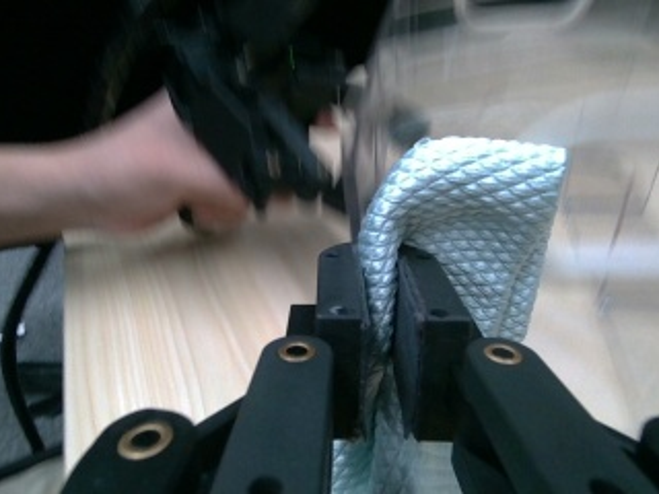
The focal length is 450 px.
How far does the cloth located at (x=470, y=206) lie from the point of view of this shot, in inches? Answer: Approx. 3.7 inches.
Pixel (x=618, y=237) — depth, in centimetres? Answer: Approx. 25.8 centimetres.
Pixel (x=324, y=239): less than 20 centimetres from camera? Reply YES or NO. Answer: NO.
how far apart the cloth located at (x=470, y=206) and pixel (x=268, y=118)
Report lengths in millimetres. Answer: Approx. 119 millimetres.
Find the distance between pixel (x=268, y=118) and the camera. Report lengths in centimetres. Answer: Approx. 18.8 centimetres.
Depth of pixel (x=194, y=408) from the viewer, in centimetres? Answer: Approx. 20.0 centimetres.
